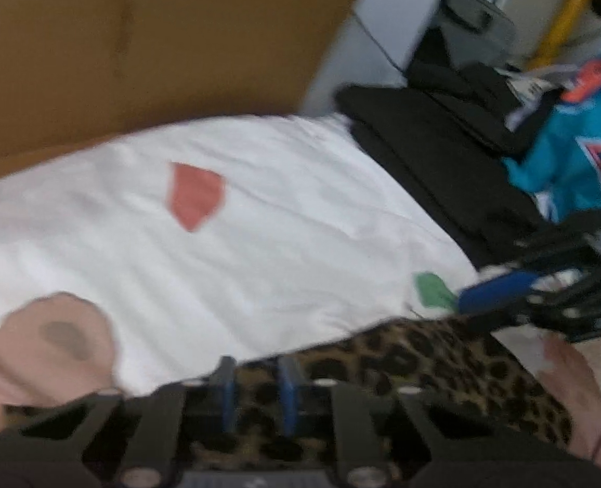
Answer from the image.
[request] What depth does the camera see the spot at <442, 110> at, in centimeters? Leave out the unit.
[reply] 57.0
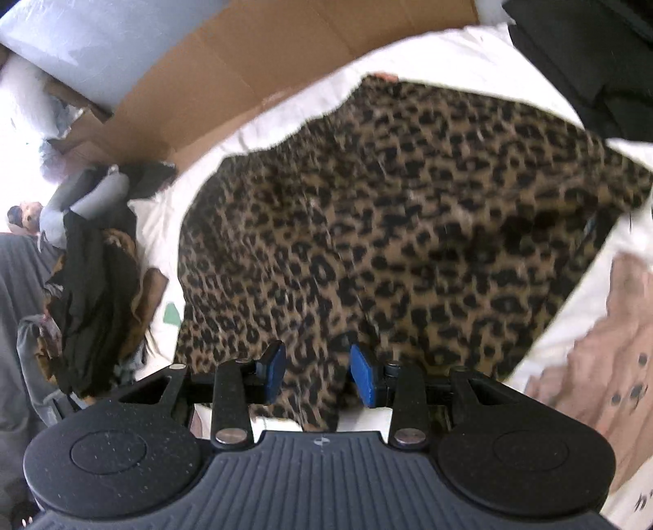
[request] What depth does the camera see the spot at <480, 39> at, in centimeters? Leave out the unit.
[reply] 31.4
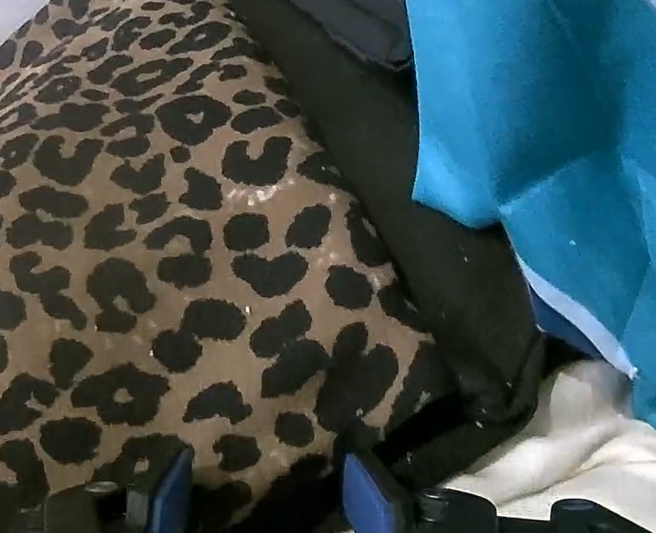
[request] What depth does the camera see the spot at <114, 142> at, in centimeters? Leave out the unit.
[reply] 23.5
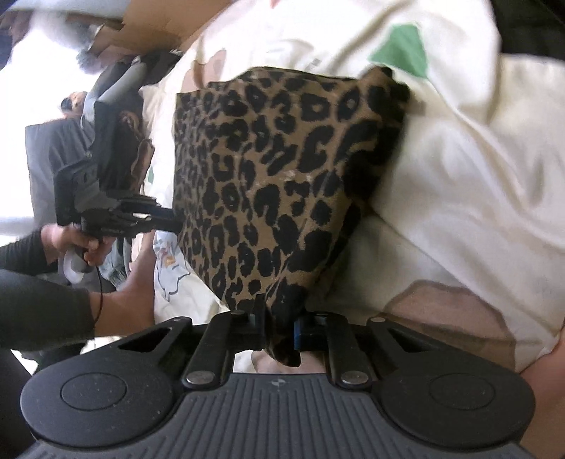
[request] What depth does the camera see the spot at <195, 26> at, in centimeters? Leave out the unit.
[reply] 42.0
